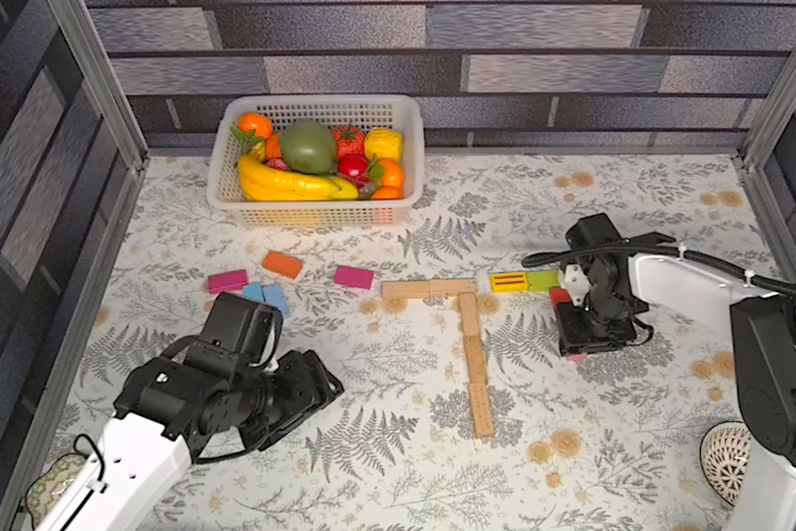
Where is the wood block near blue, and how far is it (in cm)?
(471, 320), 100.2 cm
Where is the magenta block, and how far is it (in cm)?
(342, 276), 104.9 cm
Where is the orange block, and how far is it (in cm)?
(284, 265), 107.3 cm
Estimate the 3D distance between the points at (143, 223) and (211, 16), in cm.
37.6
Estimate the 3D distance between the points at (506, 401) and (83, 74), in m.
0.874
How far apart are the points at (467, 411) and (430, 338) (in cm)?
12.8
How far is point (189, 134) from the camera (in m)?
1.245
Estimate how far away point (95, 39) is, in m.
1.073
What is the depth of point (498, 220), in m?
1.139
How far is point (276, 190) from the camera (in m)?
1.060
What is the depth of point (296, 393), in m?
0.692
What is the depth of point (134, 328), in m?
0.996
